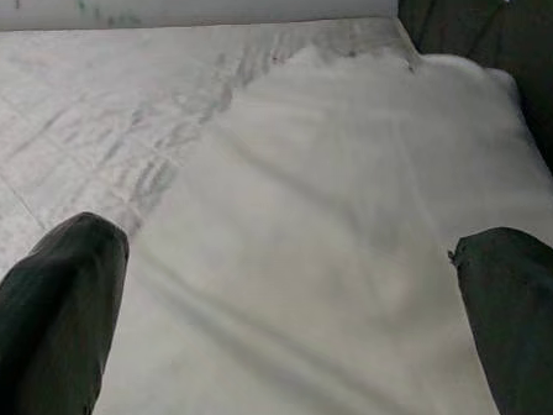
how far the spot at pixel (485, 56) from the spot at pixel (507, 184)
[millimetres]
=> 420mm.
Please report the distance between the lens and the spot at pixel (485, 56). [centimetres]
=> 66.4cm.
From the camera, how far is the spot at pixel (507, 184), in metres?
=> 0.306m.
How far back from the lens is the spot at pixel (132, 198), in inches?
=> 24.1in.
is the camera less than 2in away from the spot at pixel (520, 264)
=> No.
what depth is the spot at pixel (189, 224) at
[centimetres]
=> 29.1cm.
